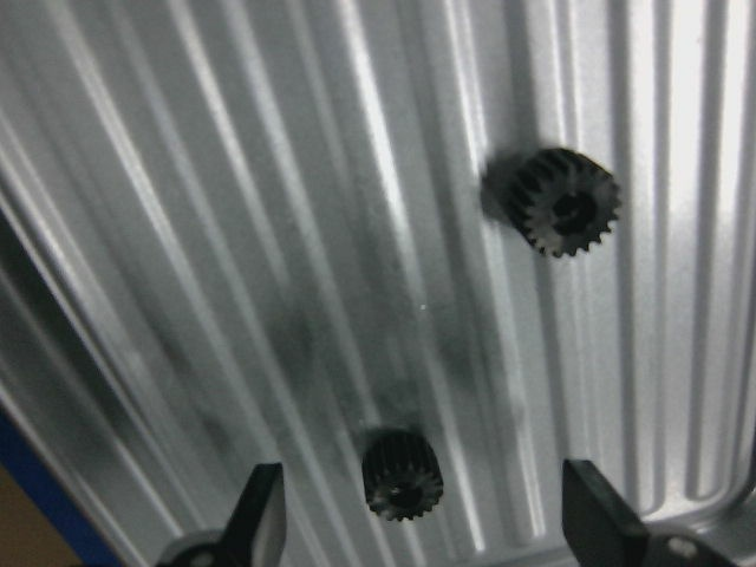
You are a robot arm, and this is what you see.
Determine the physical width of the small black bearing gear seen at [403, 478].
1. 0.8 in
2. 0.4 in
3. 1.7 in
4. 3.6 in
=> 1
